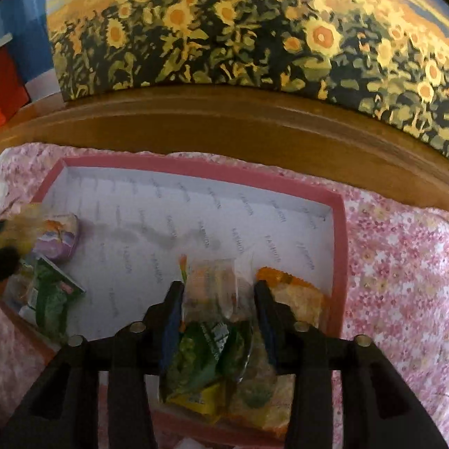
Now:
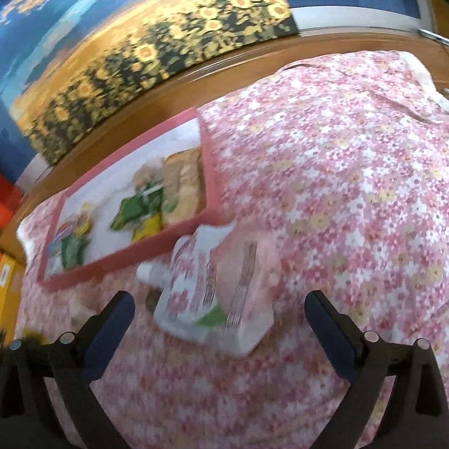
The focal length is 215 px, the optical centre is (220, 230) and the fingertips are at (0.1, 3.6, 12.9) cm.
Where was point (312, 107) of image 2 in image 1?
[434, 299]
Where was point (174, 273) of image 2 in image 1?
out of view
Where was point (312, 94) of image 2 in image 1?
[439, 269]
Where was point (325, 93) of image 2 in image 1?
[447, 276]
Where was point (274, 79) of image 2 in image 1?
[430, 226]
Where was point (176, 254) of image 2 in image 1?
out of view
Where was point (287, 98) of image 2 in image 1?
[422, 258]
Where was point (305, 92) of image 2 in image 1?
[436, 262]
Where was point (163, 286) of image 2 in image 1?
out of view
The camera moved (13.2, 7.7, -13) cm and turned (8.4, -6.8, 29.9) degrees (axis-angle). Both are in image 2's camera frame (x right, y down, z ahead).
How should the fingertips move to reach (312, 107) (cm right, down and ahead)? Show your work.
Same point in image 1: (434, 299)
Lens distortion: too large to triangulate
Estimated depth ≈ 19.1 cm
Right of the camera ≈ 10.0 cm
Down from the camera ≈ -13.5 cm
Offset = (right, down, depth) − fingertips = (10.0, -13.5, 19.1) − (0.1, 3.6, 12.9) = (9.9, -17.1, 6.2) cm
Between the fingers? no
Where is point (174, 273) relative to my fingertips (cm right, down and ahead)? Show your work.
Same point in image 1: out of view, so can't triangulate
Estimated depth ≈ 13.7 cm
Right of the camera ≈ -3.1 cm
Down from the camera ≈ 2.8 cm
Offset = (right, down, depth) − fingertips = (-3.1, 2.8, 13.7) − (0.1, 3.6, 12.9) = (-3.2, -0.8, 0.8) cm
Between the fingers? maybe
